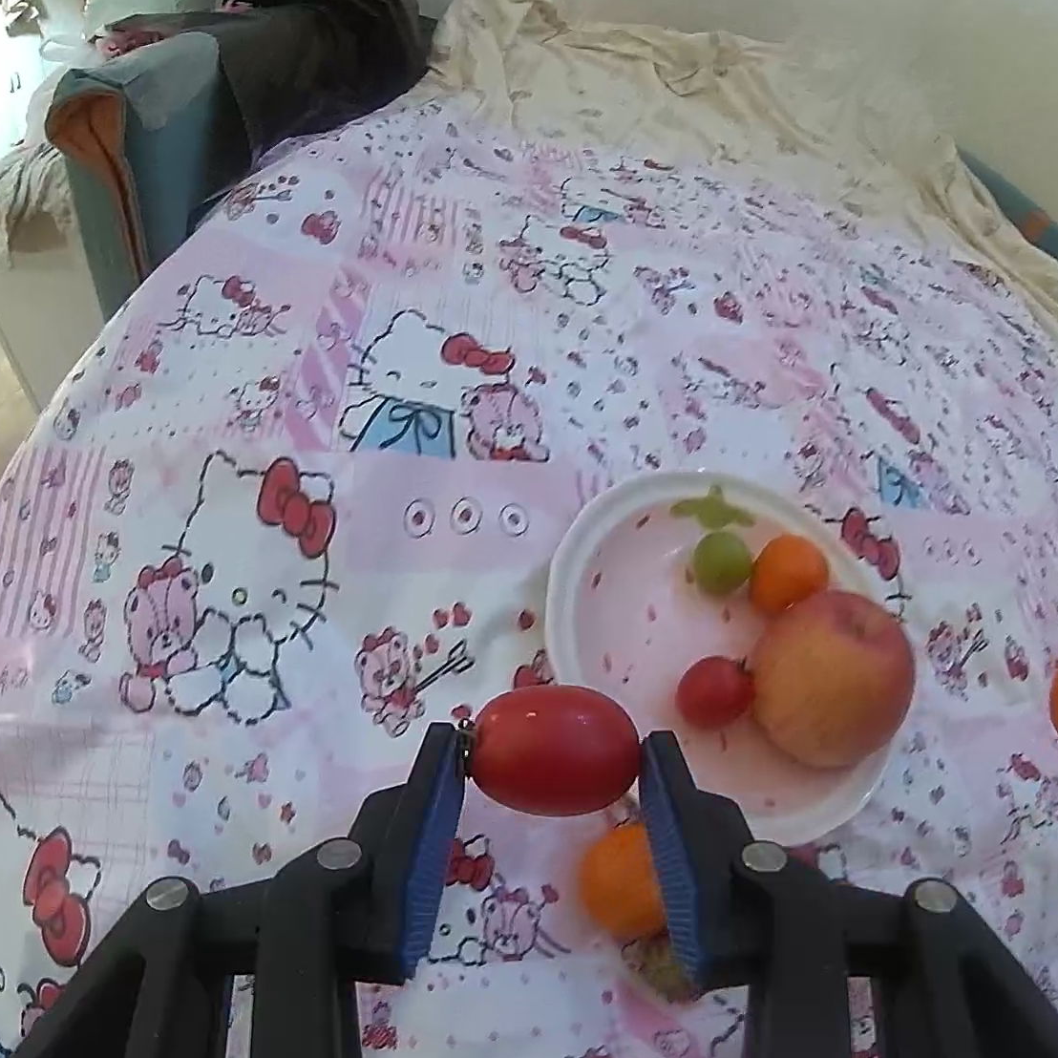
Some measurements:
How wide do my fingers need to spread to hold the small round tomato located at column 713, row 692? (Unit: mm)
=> 37 millimetres
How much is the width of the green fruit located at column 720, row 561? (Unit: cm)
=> Maybe 3 centimetres.
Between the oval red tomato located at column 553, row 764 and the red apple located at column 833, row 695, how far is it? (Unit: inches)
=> Approximately 6 inches.
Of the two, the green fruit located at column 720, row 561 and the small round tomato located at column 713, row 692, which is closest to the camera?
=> The small round tomato is closer.
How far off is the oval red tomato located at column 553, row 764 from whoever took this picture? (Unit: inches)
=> Its depth is about 4 inches.
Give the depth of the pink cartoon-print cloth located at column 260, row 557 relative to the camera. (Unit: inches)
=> I'd estimate 10 inches.
